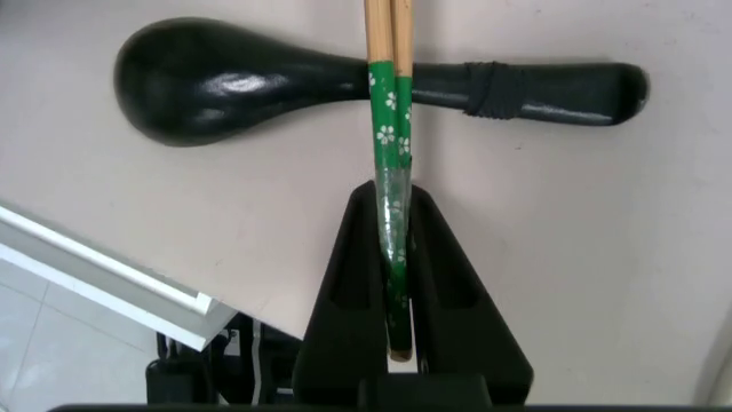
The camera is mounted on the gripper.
1. how far the point at (117,366) from the point at (296,155)
In centimeters, please. Roughly is fine. Number only.
131
2. From where this photo was taken, how far away is the black spoon at (229,85) in centimeters? Roughly is fine. Number only.
12
3. Depth reading at the point at (117,366) in centimeters? Roughly is fine. Number only.
113
4. Would you say the point at (525,105) or the point at (183,149) is farther from the camera?
point at (183,149)
5. Checking: how far is the point at (716,275) from my camera right now in centimeters? Roughly is fine. Number only.
15
6. which one is more distant the point at (32,317) or the point at (296,155)
point at (32,317)
7. Report the point-to-point distance between the black spoon at (229,85) and the point at (716,275). In centimeters, please. Roughly is fine. Number only.
20
8. Could you estimate how far the point at (246,184) is from the camera in centimeters? Roughly is fine. Number only.
15
